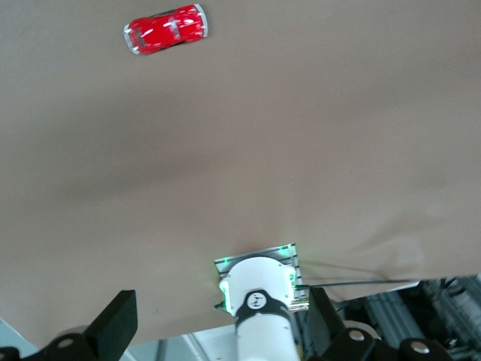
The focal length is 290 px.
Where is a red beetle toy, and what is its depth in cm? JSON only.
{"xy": [151, 34], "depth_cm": 41.2}
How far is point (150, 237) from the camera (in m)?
0.637
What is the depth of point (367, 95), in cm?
50.4
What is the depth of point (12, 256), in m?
0.633
